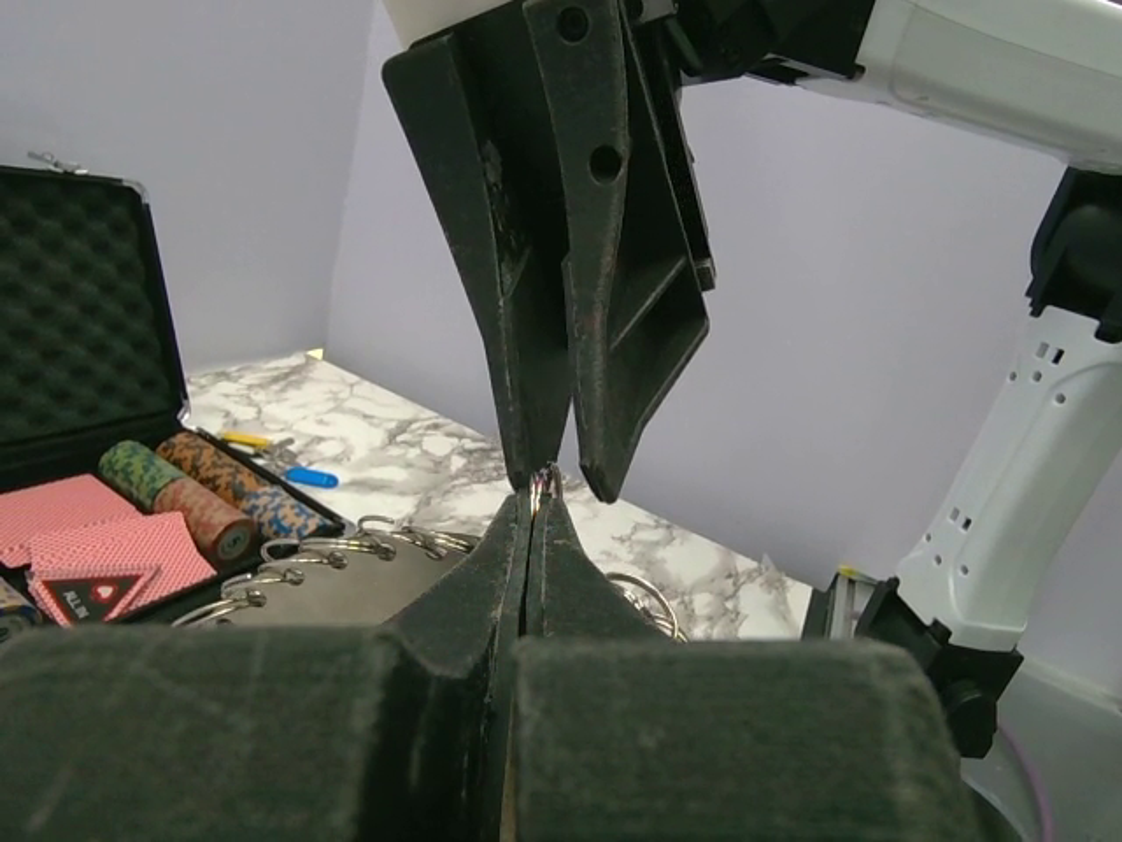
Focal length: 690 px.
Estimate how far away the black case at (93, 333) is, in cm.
55.2
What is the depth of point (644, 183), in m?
0.186
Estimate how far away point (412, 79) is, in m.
0.173
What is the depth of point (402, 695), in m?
0.042
